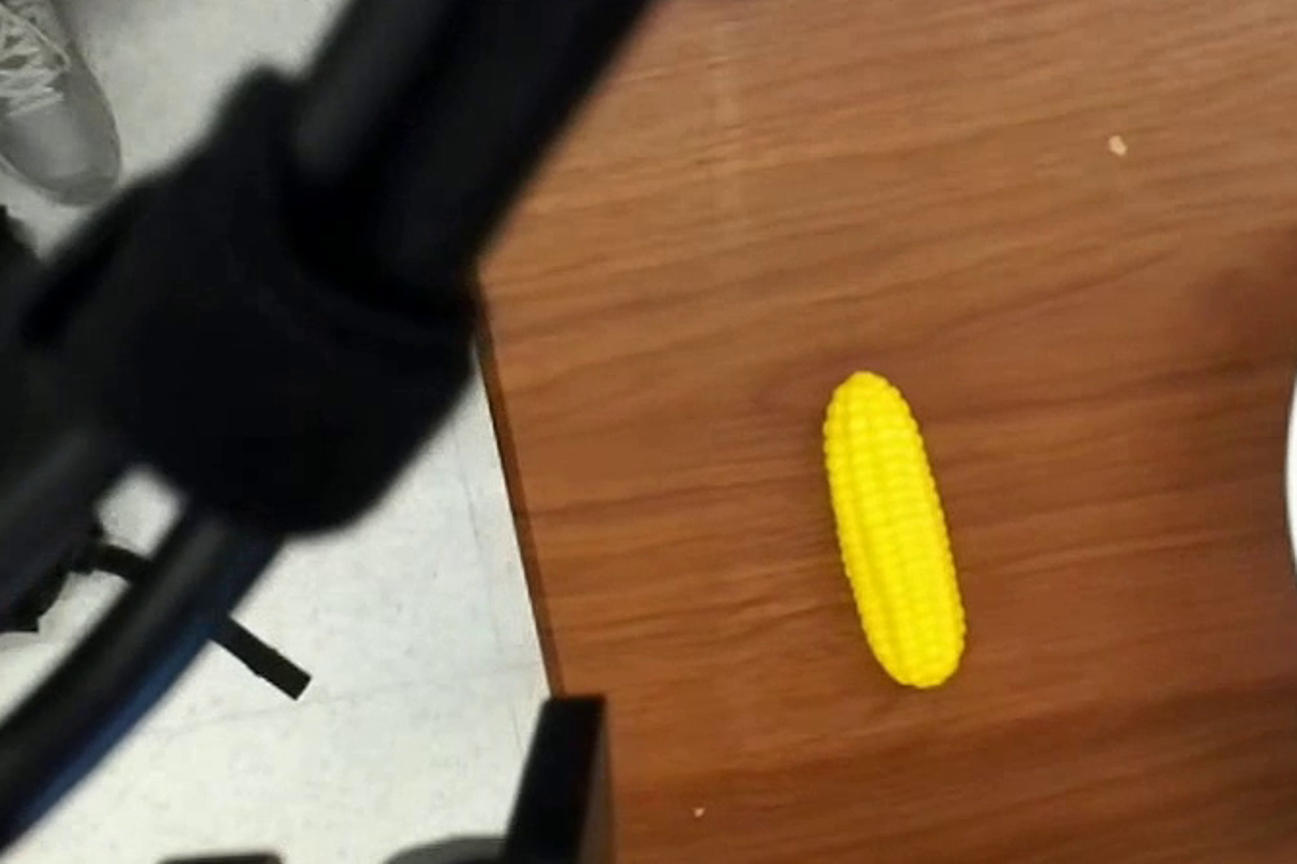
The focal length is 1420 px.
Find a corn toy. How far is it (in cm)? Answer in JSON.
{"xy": [897, 531], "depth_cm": 40.5}
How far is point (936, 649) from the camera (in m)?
0.413
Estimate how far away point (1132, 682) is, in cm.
43.3
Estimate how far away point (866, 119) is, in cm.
41.3
